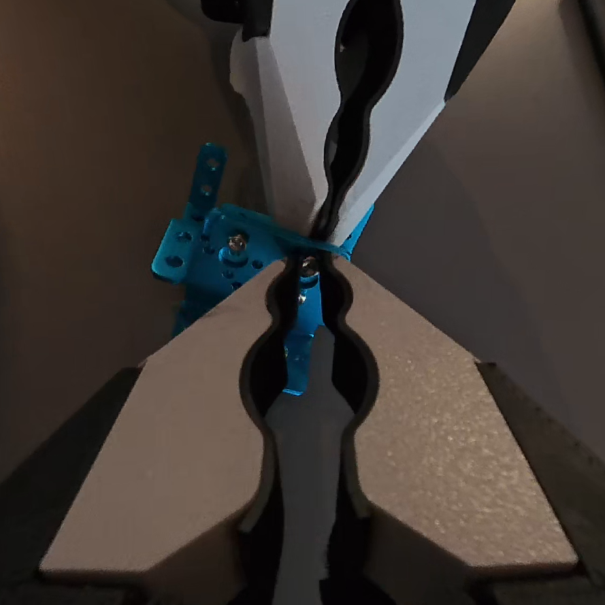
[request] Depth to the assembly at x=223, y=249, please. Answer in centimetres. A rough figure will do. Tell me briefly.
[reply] The assembly at x=223, y=249 appears at a camera distance of 15 centimetres.
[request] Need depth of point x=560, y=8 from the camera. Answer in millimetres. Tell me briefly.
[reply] From the viewpoint of this photo, point x=560, y=8 is 337 millimetres away.
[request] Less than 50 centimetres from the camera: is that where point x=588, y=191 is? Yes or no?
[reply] Yes
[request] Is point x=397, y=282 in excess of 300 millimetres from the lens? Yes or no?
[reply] No
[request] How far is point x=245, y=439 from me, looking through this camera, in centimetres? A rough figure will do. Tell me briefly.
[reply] Point x=245, y=439 is at a depth of 8 centimetres.
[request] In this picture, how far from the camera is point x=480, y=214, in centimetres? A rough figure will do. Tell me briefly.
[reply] The z-distance from the camera to point x=480, y=214 is 24 centimetres.
